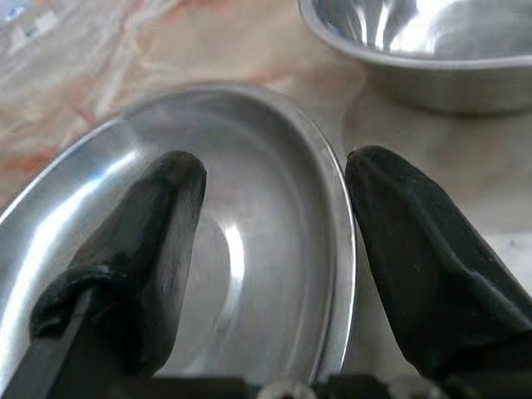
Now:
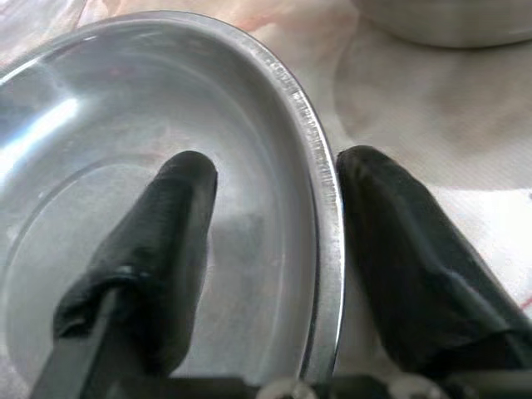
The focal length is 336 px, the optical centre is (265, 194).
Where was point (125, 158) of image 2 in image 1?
hidden
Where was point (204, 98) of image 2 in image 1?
[233, 142]
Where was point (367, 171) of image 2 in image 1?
on the gripper
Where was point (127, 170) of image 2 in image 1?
hidden
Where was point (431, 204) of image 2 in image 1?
on the gripper
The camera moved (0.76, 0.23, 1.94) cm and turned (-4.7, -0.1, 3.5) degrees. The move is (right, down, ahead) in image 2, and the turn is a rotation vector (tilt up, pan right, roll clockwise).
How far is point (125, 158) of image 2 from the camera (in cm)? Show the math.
Match in image 1: hidden, so can't triangulate
Estimated depth ≈ 15.2 cm
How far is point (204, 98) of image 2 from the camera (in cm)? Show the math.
Match in image 1: (233, 142)
Lens distortion: small
With the camera's turn undone = (233, 142) rotated by (4.7, 0.1, -3.5) degrees = (229, 115)
Shift in x = 229 - 204 = 25 px
Pixels from centre = 229 - 265 = -36 px
Depth = (focal length × move right - pixels from centre × move ahead) / shift = (336 × 0.76 - (-36) × 1.94) / 25 = (255.36 - (-69.84)) / 25 = 325.2 / 25 = 13.0 cm
